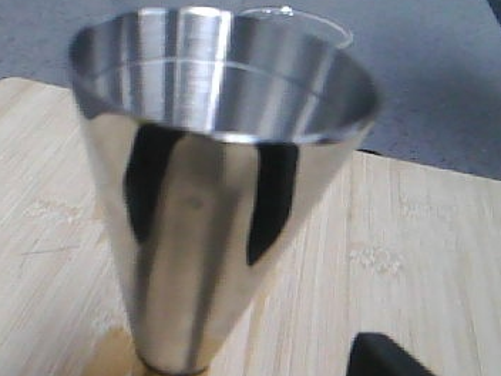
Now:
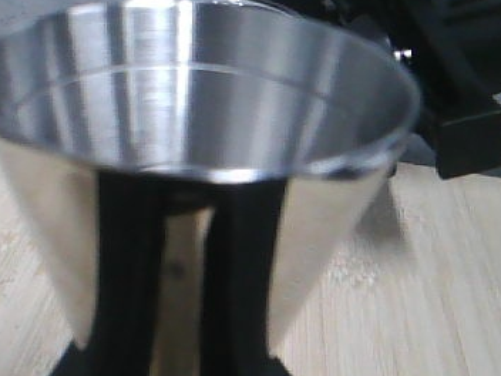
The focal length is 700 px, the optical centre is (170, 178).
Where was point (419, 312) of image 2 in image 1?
[437, 299]
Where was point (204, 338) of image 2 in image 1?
moved
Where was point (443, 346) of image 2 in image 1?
[456, 329]
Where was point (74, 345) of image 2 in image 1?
on the gripper
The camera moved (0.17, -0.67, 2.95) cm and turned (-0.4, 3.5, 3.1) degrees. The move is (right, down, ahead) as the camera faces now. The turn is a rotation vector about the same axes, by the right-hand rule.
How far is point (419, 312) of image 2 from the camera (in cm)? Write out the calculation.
Same point in image 1: (437, 299)
Lens distortion: small
With the camera's turn undone = (437, 299) rotated by (0.4, -3.5, -3.1) degrees = (395, 278)
Disparity in y = 278 - 312 = -34 px
Pixels from centre = 278 - 178 = 100 px
Depth = (focal length · move down - pixels from centre · move ahead) / disparity = (700 · (-0.67) - 100 · 2.95) / (-34) = (-469 - 295) / (-34) = -764 / (-34) = 22.5 cm
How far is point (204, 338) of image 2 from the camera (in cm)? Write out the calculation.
Same point in image 1: it moved, so can't triangulate
Depth ≈ 7.2 cm
